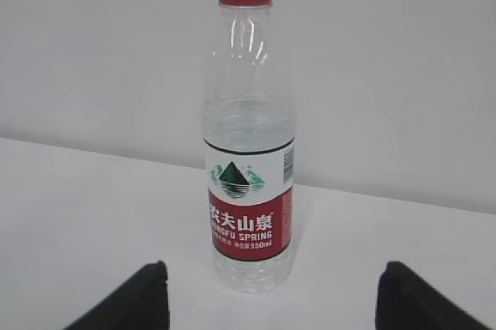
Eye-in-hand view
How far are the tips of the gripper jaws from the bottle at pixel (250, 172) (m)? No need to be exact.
Roughly 0.15 m.
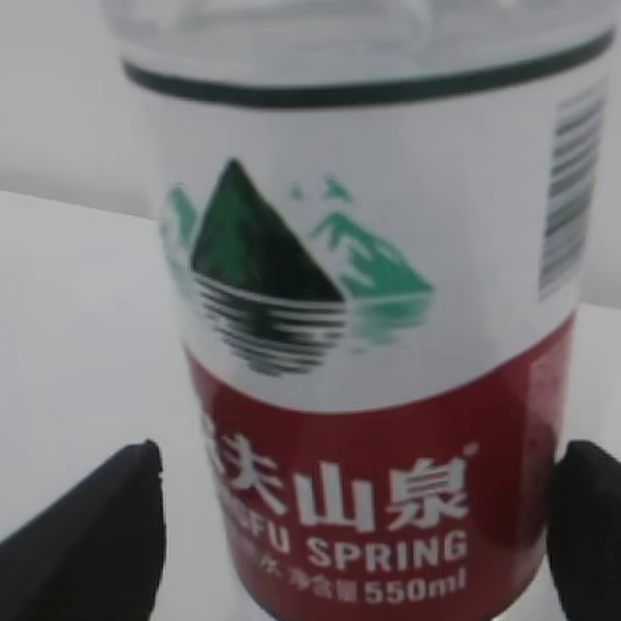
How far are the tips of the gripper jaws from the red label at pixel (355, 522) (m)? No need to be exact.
Roughly 0.02 m.
